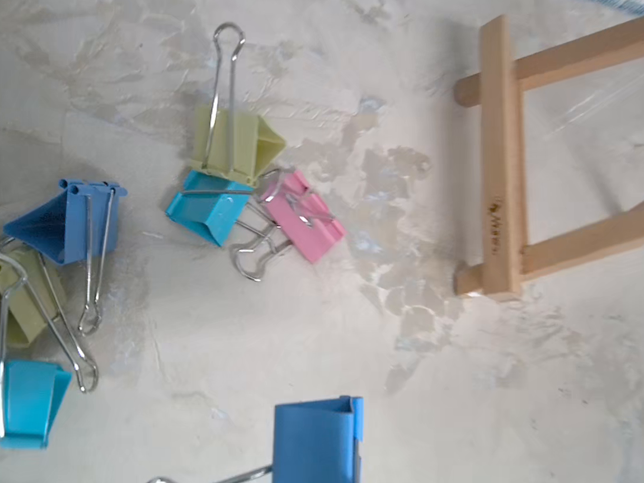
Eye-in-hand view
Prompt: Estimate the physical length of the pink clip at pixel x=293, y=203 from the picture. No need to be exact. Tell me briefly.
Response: 5 cm end to end.

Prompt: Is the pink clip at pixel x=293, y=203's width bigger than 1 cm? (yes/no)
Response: yes

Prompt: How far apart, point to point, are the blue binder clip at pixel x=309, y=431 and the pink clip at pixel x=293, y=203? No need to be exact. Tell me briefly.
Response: ~16 cm

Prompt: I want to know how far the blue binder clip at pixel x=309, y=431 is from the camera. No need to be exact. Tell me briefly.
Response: The depth is 11 cm.

